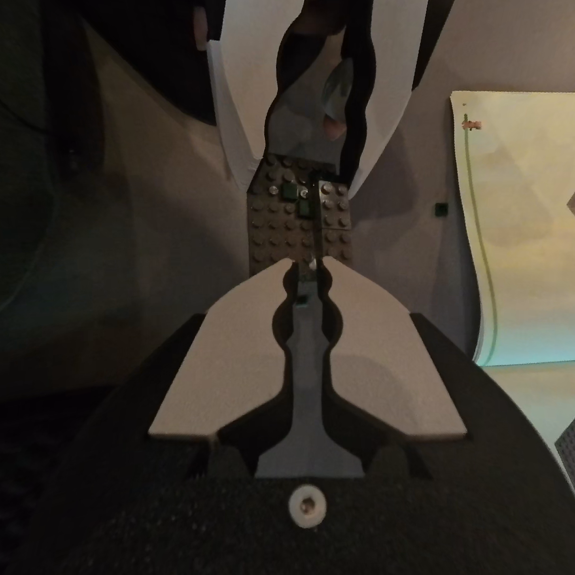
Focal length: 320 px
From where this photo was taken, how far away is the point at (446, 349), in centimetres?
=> The depth is 8.1 cm.
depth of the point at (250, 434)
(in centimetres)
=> Maybe 6.9 cm.
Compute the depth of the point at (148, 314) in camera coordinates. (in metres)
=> Maybe 0.213 m.
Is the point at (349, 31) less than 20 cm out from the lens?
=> yes
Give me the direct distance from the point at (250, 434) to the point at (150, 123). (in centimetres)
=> Approximately 21.9 cm.
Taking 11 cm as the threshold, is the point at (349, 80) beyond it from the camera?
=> yes
